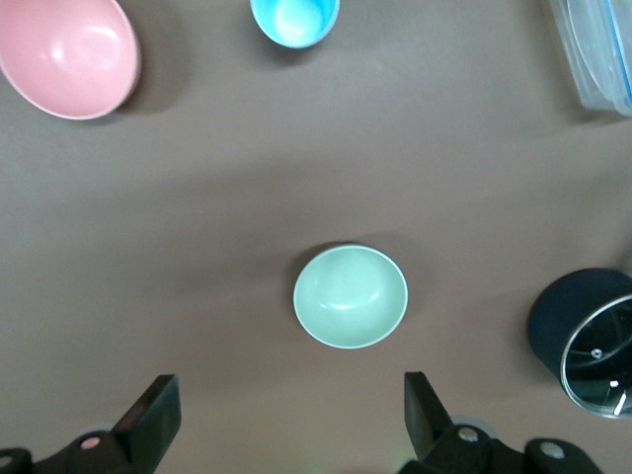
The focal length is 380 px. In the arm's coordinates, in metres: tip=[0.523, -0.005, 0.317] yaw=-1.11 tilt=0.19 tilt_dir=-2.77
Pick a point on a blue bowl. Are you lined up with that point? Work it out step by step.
Blue bowl: at (294, 24)
Where the gripper would land: (310, 208)
Gap right in the image ≈ -0.013 m
Gap up in the image ≈ 0.202 m
Image right, in the arm's axes = (cos(yaw), sin(yaw)) = (cos(-1.11), sin(-1.11)) = (0.445, -0.896)
Image up, in the arm's axes = (-sin(yaw), cos(yaw)) = (0.896, 0.445)
Move = gap right × image right + gap up × image up = -0.013 × (0.445, -0.896) + 0.202 × (0.896, 0.445) = (0.175, 0.102) m
Goal = tip + move = (0.523, -0.005) + (0.175, 0.102) = (0.698, 0.097) m
Distance to move = √(0.175² + 0.102²) = 0.203 m
Lined up (within 0.02 m)? 0.203 ≥ 0.02, so no
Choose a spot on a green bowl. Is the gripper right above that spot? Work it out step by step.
Green bowl: at (352, 290)
Where the gripper would land: (310, 208)
Gap right in the image ≈ 0.052 m
Gap up in the image ≈ -0.111 m
Image right, in the arm's axes = (cos(yaw), sin(yaw)) = (cos(-1.11), sin(-1.11)) = (0.445, -0.896)
Image up, in the arm's axes = (-sin(yaw), cos(yaw)) = (0.896, 0.445)
Move = gap right × image right + gap up × image up = 0.052 × (0.445, -0.896) + (-0.111) × (0.896, 0.445) = (-0.076, -0.096) m
Goal = tip + move = (0.523, -0.005) + (-0.076, -0.096) = (0.447, -0.101) m
Distance to move = √((-0.076)² + (-0.096)²) = 0.122 m
Lined up (within 0.02 m)? 0.122 ≥ 0.02, so no
